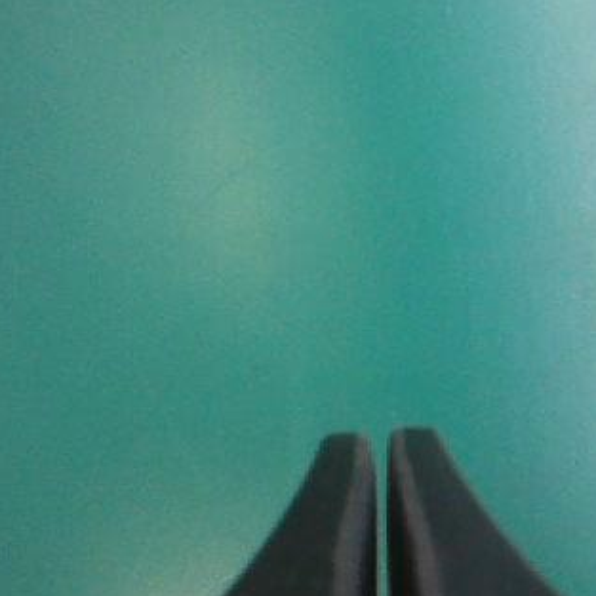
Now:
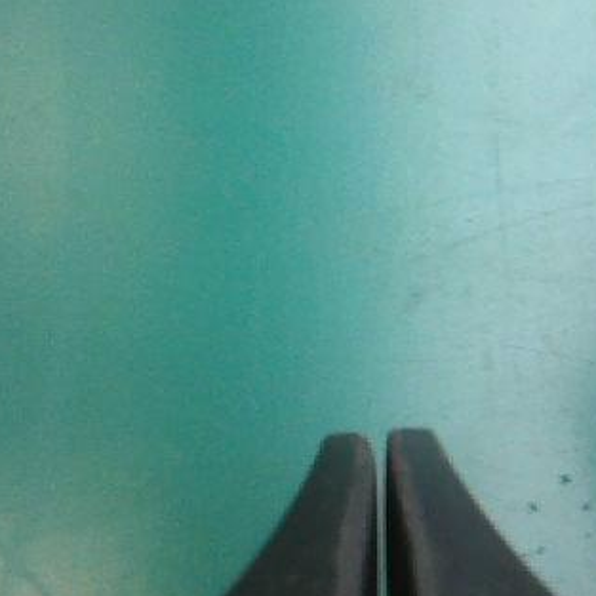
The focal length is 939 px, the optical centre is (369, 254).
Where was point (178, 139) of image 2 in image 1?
[378, 175]
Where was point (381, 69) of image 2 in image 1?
[571, 80]
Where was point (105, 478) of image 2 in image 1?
hidden
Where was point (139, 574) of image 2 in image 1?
hidden
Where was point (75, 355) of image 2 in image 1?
[306, 389]
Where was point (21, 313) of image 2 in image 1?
[253, 353]
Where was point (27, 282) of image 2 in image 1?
[255, 324]
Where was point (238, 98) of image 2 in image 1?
[432, 128]
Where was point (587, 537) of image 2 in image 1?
out of view
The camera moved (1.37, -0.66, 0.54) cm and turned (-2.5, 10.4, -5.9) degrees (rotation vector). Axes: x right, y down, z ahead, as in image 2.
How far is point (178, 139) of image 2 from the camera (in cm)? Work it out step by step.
Same point in image 1: (378, 175)
Lens distortion: small
Corrected for the turn = (378, 175) rotated by (2.5, -10.4, 5.9) degrees = (216, 125)
Disparity in x = 216 - 178 = 38 px
Pixels from centre = 216 - 369 = -153 px
Depth = (focal length * move right - pixels from centre * move ahead) / disparity = (939 * 1.37 - (-153) * 0.54) / 38 = (1286.43 - (-82.62)) / 38 = 1369.05 / 38 = 36.0 cm
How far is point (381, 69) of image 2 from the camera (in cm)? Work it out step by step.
Same point in image 1: (571, 80)
Lens distortion: small
Corrected for the turn = (571, 80) rotated by (2.5, -10.4, 5.9) degrees = (417, 55)
Disparity in x = 417 - 381 = 36 px
Pixels from centre = 417 - 369 = 48 px
Depth = (focal length * move right - pixels from centre * move ahead) / disparity = (939 * 1.37 - 48 * 0.54) / 36 = (1286.43 - 25.92) / 36 = 1260.51 / 36 = 35.0 cm
